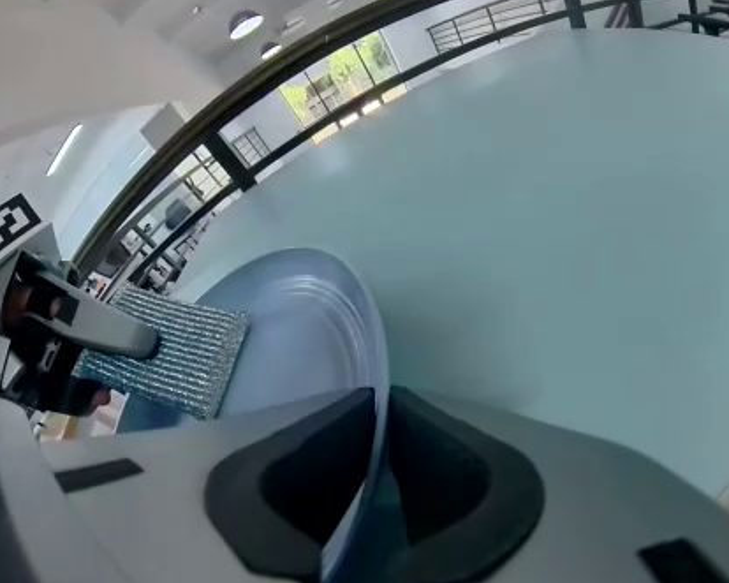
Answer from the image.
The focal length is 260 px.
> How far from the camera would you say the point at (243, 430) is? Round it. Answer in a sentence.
The point at (243, 430) lies at roughly 8 centimetres from the camera.
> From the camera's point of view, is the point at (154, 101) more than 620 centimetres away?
No
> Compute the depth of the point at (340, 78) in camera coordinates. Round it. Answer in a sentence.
The point at (340, 78) has a depth from the camera of 496 centimetres.
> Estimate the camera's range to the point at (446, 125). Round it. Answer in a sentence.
Measured from the camera, the point at (446, 125) is 31 centimetres away.
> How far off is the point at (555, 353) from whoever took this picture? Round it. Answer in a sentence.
The distance from the camera to the point at (555, 353) comes out to 10 centimetres.
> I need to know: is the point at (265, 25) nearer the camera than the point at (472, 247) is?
No
